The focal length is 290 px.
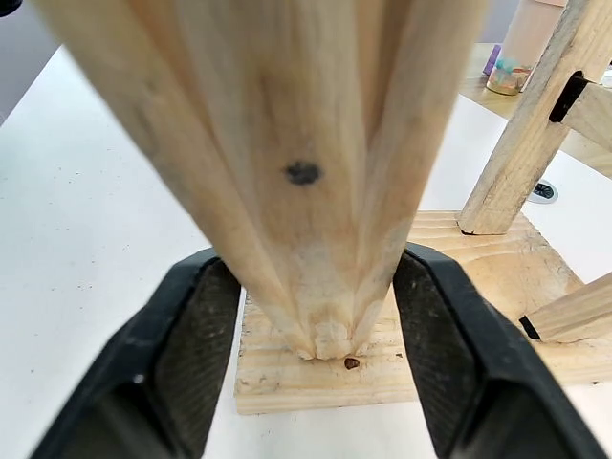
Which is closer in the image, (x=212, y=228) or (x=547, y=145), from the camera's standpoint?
(x=212, y=228)

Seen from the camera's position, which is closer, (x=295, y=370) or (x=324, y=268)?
(x=324, y=268)

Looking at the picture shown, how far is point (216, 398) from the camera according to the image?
0.073 metres

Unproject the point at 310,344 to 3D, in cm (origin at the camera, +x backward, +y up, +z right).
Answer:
(-11.1, -4.0, 0.0)

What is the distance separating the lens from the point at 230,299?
80 millimetres

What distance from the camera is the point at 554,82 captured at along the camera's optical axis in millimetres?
160

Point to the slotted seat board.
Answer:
(477,278)

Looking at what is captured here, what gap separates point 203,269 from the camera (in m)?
0.069

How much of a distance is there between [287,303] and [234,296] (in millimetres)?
15

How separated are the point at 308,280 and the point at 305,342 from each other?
47 mm

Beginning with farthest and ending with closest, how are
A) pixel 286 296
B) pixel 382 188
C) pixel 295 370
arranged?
pixel 295 370 > pixel 286 296 > pixel 382 188

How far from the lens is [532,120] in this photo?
0.177m

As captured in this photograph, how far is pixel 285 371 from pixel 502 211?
187 millimetres

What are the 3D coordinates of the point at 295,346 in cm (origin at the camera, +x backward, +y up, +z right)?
(-11.5, -4.2, -0.6)

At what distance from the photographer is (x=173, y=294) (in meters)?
0.063

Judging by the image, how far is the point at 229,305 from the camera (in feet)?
0.259

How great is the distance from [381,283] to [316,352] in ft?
0.173

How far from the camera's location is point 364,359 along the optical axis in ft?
0.440
